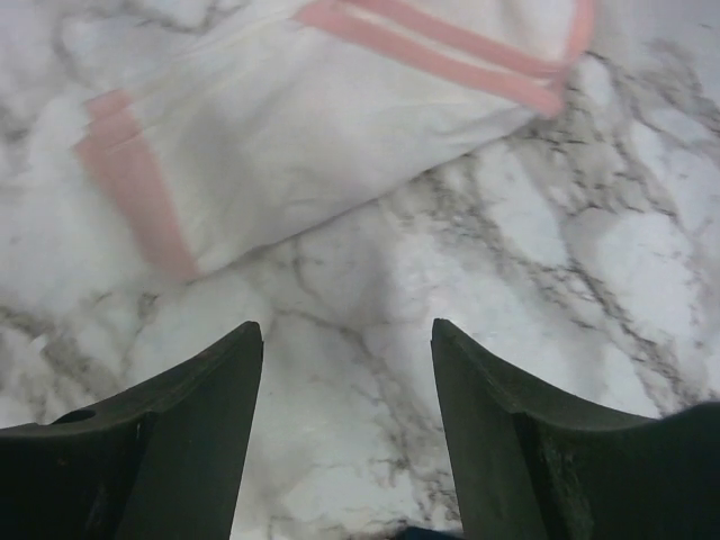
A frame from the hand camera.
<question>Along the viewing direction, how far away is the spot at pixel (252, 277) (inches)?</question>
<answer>7.7</answer>
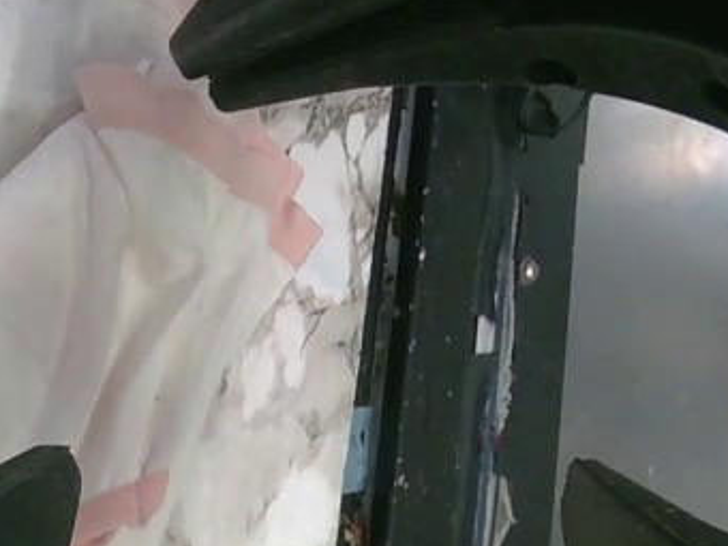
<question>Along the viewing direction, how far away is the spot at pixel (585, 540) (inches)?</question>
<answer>5.1</answer>
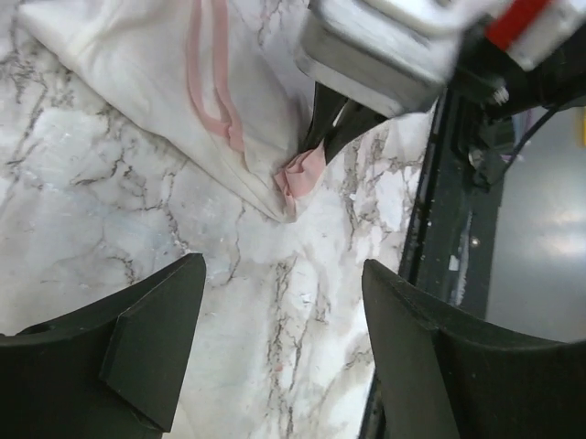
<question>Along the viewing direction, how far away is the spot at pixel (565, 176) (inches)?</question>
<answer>23.2</answer>
